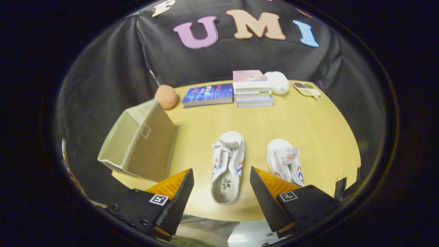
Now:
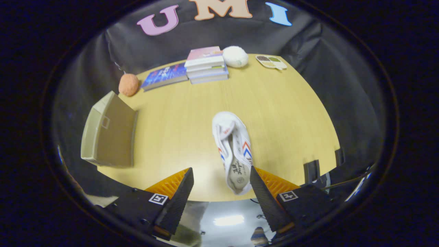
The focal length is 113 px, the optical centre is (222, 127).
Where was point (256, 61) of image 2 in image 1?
[294, 88]
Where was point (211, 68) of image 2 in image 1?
[258, 93]
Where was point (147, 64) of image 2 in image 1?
[186, 78]
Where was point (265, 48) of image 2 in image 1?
[300, 74]
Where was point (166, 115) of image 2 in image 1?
[214, 136]
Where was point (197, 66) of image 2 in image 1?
[244, 89]
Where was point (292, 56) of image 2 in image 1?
[321, 81]
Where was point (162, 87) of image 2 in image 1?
[205, 106]
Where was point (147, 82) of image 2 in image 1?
[188, 98]
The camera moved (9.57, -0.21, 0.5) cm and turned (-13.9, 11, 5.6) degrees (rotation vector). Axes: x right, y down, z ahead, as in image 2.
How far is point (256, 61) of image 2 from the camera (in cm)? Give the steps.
In image 1: (294, 88)
Lens distortion: too large to triangulate
Estimated depth ≈ 53.9 cm
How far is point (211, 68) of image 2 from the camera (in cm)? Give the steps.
In image 1: (258, 93)
Lens distortion: too large to triangulate
Estimated depth ≈ 39.9 cm
